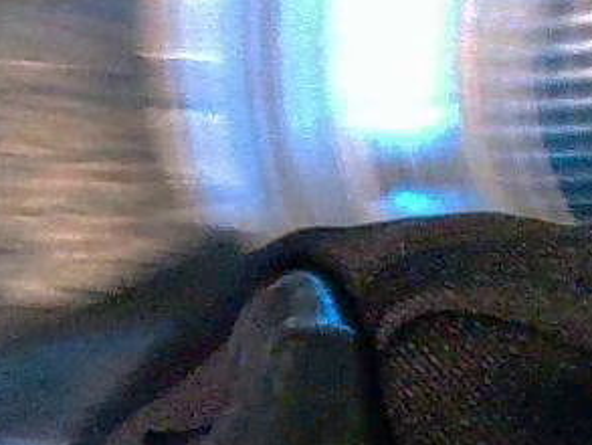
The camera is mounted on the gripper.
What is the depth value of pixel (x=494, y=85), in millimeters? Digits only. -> 434
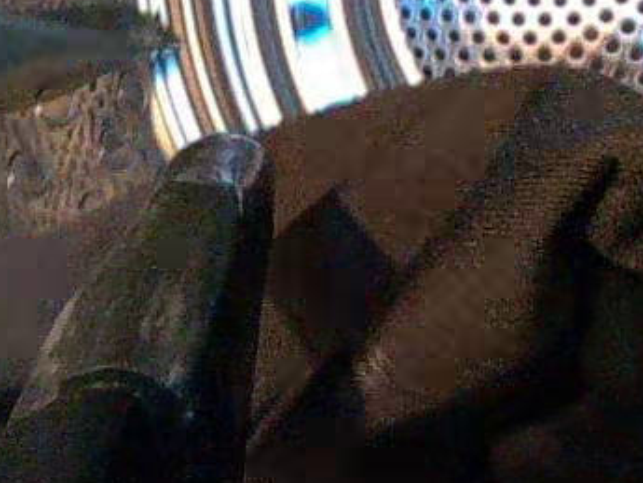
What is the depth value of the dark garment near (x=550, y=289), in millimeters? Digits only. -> 87
